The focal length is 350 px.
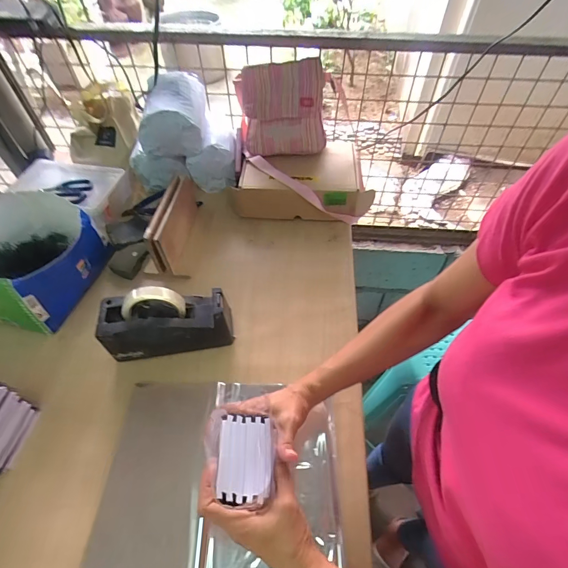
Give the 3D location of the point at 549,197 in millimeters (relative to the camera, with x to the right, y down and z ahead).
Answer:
(176, -57, 229)

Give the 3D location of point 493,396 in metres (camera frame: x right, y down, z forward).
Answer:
(0.138, 0.074, 0.228)

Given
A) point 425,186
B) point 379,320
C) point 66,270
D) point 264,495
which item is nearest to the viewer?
point 264,495

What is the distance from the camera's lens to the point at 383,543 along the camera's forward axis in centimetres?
113.3

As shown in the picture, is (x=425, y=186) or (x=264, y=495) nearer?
(x=264, y=495)

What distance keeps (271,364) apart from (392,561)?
0.987m

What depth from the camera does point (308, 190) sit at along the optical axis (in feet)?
2.608

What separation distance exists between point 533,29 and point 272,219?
715 millimetres

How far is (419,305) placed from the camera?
17.01 inches

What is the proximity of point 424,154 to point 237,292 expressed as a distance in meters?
0.743

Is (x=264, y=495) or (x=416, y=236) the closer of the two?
(x=264, y=495)

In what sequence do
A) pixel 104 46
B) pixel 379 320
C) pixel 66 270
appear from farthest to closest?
pixel 104 46 > pixel 66 270 > pixel 379 320

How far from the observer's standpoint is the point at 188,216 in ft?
2.580

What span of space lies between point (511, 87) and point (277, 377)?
3.054 feet

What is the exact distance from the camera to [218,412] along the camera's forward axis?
417 millimetres

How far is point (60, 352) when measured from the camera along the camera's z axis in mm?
633

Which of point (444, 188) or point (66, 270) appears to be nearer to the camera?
point (66, 270)

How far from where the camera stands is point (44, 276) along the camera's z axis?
1.870ft

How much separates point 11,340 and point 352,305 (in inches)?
25.02

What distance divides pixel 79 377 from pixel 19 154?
79.7 centimetres

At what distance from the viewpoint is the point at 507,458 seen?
211mm

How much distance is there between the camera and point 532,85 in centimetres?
87.6

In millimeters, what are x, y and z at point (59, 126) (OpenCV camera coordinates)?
(-664, -468, 1025)
